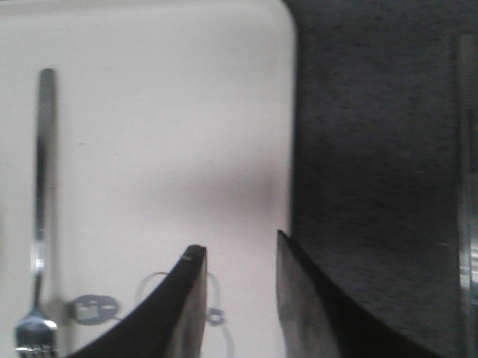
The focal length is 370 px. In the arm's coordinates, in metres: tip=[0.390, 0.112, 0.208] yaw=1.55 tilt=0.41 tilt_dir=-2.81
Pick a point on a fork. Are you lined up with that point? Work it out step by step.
Fork: at (35, 331)
Spot straight below the gripper: (269, 230)
Error right in the image ≈ -0.128 m
Error up in the image ≈ -0.052 m
Image right, in the arm's axes = (cos(yaw), sin(yaw)) = (cos(1.55), sin(1.55)) = (0.021, 1.000)
Image up, in the arm's axes = (-sin(yaw), cos(yaw)) = (-1.000, 0.021)
Move = error right × image right + error up × image up = -0.128 × (0.021, 1.000) + (-0.052) × (-1.000, 0.021) = (0.049, -0.129) m
Target = tip + move = (0.390, 0.112) + (0.049, -0.129) = (0.439, -0.017) m
Distance to move = √(0.049² + (-0.129)²) = 0.138 m
Lined up (within 0.02 m)? 0.138 ≥ 0.02, so no
